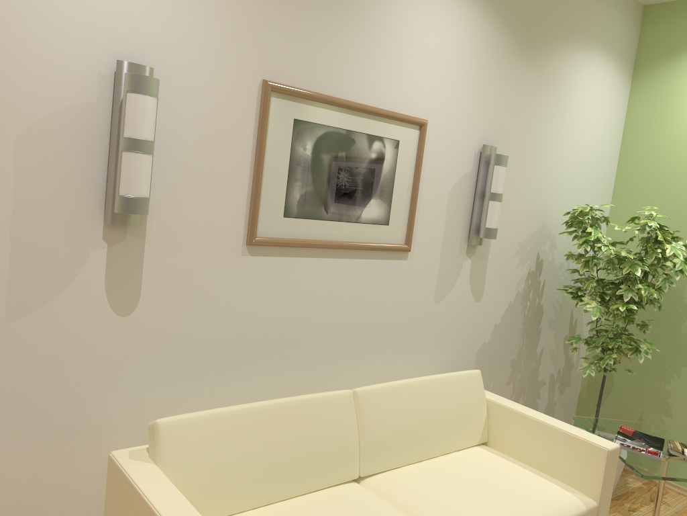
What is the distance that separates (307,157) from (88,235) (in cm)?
100

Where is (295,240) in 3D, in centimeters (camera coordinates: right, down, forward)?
(-22, -8, 270)

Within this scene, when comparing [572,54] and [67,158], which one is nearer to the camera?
[67,158]

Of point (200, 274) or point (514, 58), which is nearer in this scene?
point (200, 274)

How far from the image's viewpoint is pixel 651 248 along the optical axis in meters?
3.71

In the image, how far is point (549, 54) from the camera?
370 cm

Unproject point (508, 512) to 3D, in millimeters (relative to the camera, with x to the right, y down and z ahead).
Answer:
(691, 1063, 2484)

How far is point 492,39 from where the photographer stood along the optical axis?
3348 millimetres

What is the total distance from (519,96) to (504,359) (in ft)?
5.50

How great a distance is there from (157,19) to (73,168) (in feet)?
2.06

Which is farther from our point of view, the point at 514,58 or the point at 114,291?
the point at 514,58

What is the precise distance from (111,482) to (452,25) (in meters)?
2.66

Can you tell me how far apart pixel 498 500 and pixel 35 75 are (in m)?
2.44

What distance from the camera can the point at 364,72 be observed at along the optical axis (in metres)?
2.81

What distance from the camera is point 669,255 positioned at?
3.75 meters

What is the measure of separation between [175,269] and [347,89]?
115cm

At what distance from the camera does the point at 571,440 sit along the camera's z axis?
286 cm

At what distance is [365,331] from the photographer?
3.09 metres

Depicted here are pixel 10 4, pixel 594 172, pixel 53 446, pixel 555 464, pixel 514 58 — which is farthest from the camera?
pixel 594 172

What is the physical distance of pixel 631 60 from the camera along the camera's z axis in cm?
434

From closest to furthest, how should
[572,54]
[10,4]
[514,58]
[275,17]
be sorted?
[10,4] < [275,17] < [514,58] < [572,54]

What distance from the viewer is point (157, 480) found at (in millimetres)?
1972

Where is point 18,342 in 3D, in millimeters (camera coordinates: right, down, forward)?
(-1124, 294, 2058)
